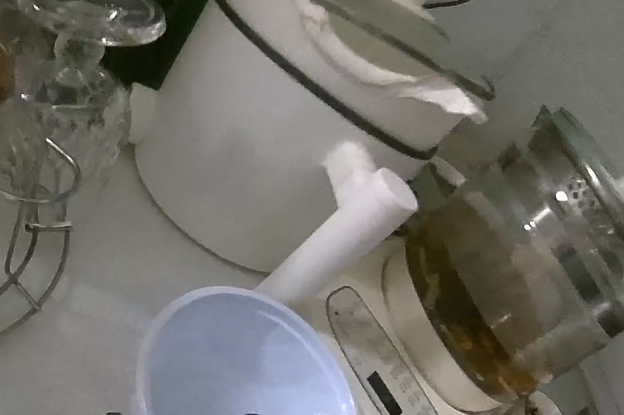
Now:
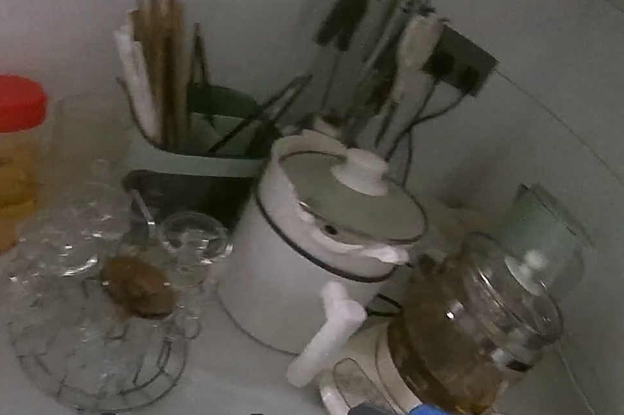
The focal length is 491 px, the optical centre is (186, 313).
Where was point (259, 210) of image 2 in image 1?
[222, 14]
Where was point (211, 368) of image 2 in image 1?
[111, 283]
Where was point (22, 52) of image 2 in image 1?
out of view
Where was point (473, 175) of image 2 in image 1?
hidden
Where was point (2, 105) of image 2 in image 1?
out of view
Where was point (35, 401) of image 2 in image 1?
out of view
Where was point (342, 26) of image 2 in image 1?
out of view
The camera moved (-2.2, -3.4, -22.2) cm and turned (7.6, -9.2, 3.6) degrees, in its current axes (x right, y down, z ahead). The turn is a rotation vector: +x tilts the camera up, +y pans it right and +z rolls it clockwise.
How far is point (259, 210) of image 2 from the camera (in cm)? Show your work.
In image 1: (222, 14)
Lens distortion: too large to triangulate
Estimated depth ~ 46.4 cm
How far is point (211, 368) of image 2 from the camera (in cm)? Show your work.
In image 1: (111, 283)
Lens distortion: small
Corrected for the turn = (111, 283) rotated by (-7.6, 9.2, -3.6) degrees = (191, 351)
Parallax in x = 191 - 211 = -20 px
Pixels from centre = 191 - 186 = 5 px
Depth = (focal length * move right - pixels from centre * move ahead) / parallax = (491 * (-2.2) - 5 * (-22.2)) / (-20) = (-1080.2 - (-111)) / (-20) = -969.2 / (-20) = 48.5 cm
